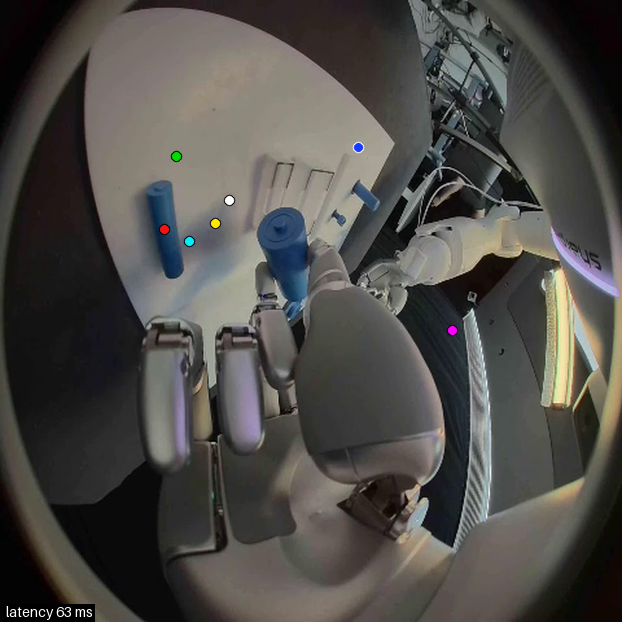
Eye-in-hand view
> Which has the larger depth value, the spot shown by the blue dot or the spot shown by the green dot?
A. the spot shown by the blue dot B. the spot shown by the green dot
A.
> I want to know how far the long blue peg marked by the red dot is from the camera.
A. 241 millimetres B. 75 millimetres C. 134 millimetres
B.
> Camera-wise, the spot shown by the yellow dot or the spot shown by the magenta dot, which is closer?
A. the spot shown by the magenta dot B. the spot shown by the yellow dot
B.
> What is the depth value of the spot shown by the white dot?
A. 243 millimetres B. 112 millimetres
B.
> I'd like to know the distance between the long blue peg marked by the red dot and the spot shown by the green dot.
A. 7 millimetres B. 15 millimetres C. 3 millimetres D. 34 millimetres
D.
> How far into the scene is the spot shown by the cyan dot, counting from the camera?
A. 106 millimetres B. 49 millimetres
A.
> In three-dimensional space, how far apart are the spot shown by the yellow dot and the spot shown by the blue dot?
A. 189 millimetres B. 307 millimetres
A.
